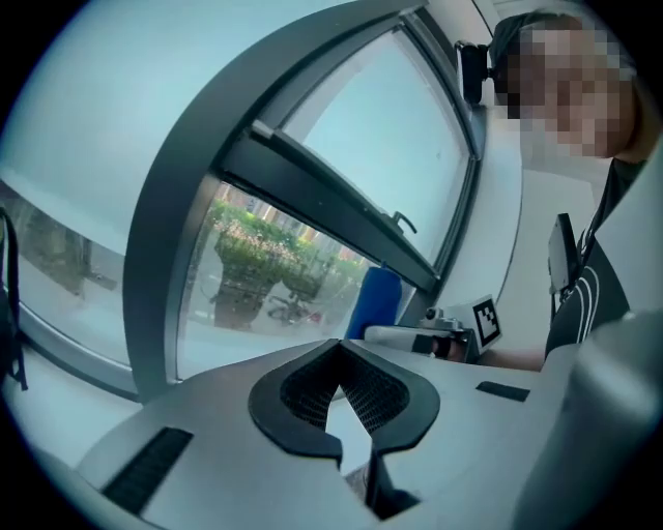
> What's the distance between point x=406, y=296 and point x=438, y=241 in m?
about 0.324m
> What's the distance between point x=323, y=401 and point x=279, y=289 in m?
about 0.362m
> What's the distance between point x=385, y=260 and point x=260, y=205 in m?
about 0.365m
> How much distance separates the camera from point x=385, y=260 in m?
about 0.457m
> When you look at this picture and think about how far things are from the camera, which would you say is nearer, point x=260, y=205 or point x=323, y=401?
point x=323, y=401
